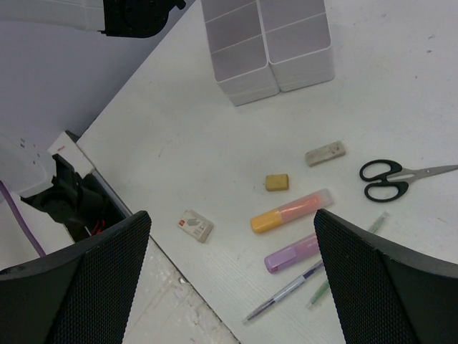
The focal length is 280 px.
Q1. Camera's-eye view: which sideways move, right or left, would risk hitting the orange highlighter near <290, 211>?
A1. right

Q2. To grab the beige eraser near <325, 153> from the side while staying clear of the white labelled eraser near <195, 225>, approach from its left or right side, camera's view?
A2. right

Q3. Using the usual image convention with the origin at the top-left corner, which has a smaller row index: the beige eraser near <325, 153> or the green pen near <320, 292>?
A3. the beige eraser

